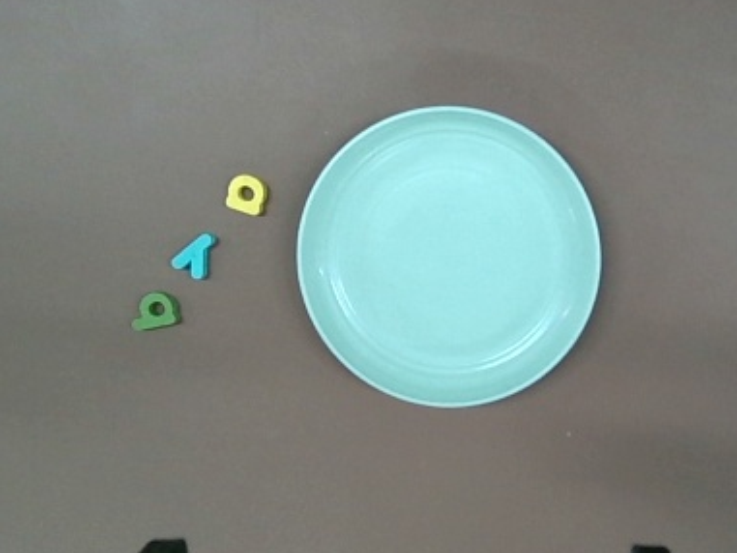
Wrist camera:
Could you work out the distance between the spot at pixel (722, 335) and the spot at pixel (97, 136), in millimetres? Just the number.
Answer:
451
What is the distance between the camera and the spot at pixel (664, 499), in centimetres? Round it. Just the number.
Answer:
51
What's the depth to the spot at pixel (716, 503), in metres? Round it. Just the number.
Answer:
0.50
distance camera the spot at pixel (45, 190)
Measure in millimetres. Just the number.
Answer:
556
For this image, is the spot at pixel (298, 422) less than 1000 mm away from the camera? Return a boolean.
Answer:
true
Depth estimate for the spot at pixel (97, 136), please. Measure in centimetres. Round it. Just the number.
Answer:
54
